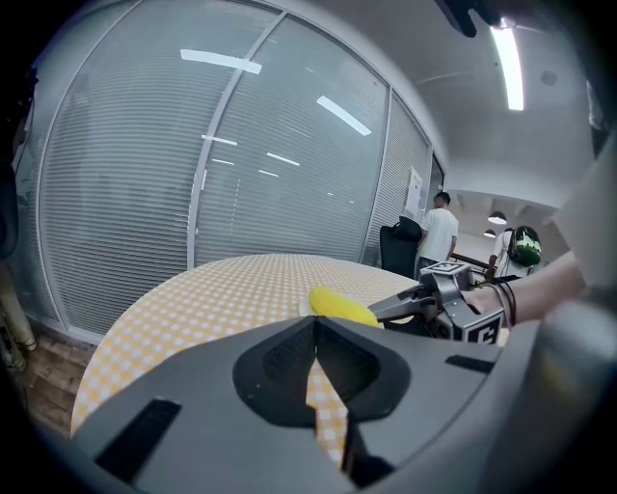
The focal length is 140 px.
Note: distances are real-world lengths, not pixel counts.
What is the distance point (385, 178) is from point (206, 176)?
1.176 metres

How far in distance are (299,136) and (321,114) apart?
0.218m

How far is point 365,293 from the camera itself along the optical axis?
405mm

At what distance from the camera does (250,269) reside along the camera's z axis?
410 mm

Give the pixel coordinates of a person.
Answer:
[442,232]

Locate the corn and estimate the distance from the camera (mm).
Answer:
[336, 305], 181 mm

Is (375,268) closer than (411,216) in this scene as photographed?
Yes

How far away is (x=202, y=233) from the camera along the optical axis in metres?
0.546

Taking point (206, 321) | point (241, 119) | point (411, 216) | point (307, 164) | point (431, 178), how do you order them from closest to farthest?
point (206, 321) → point (241, 119) → point (307, 164) → point (411, 216) → point (431, 178)

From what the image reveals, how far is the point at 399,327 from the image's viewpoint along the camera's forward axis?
0.584 ft

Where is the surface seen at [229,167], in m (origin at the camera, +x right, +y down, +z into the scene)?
(-0.342, -0.341, 0.530)

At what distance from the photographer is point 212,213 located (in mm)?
547

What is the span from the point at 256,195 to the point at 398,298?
652 millimetres

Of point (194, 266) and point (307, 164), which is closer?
point (194, 266)

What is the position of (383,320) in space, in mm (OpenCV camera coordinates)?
(107, 108, 188)

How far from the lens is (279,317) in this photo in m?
0.237

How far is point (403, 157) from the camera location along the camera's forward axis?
1.087m

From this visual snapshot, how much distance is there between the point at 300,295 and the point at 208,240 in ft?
1.664

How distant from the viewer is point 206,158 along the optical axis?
0.467 meters
